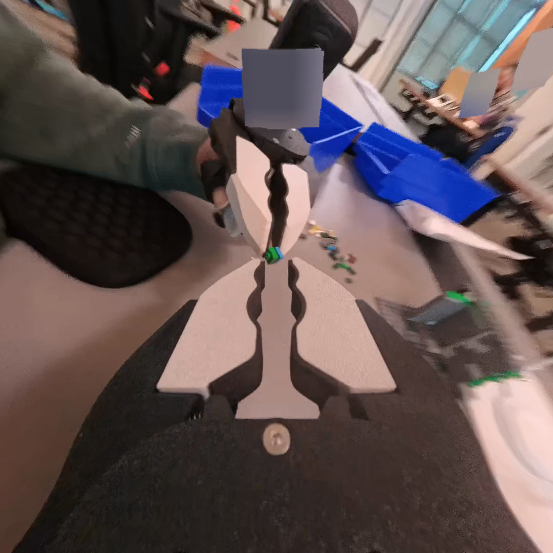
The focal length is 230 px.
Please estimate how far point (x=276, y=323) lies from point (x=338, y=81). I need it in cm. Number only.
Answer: 126.0
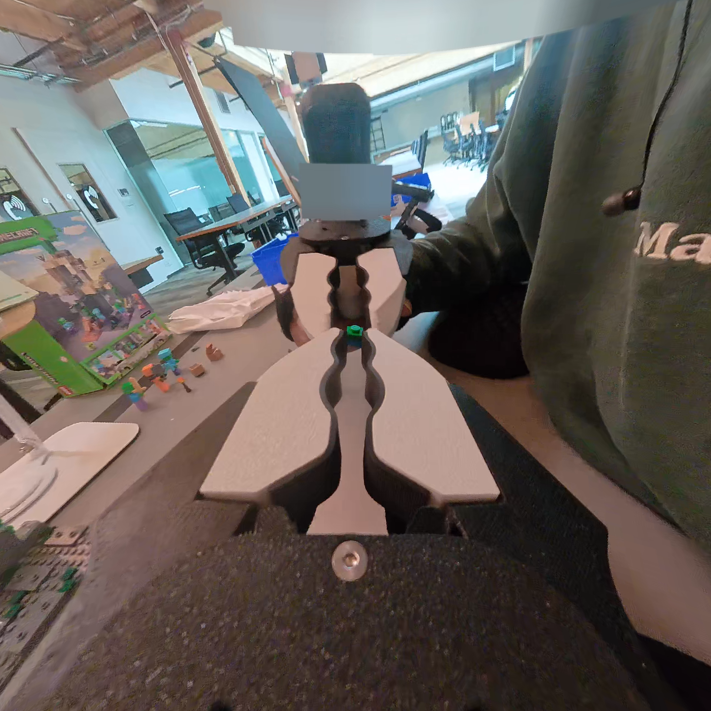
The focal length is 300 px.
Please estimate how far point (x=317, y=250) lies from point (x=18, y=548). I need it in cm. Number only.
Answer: 35.5
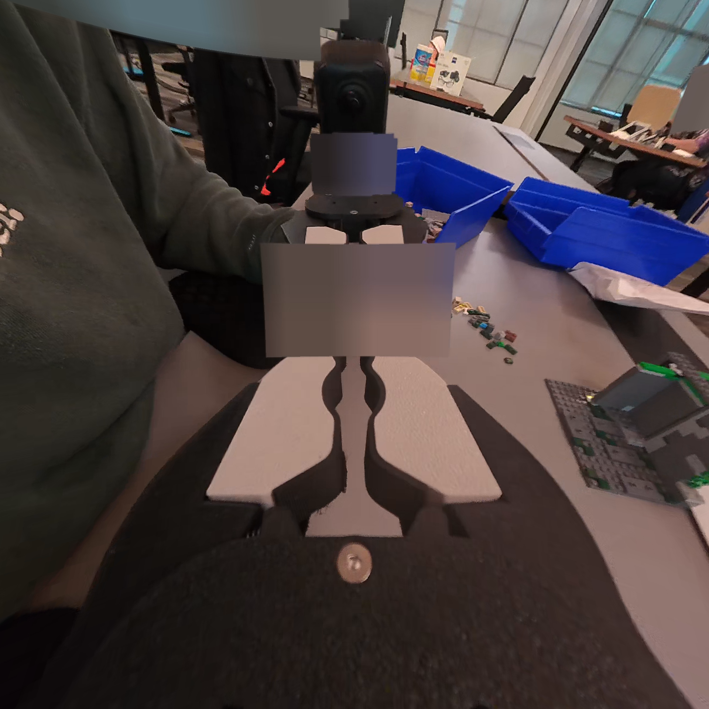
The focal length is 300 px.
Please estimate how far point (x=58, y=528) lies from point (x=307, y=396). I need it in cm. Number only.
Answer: 17.7
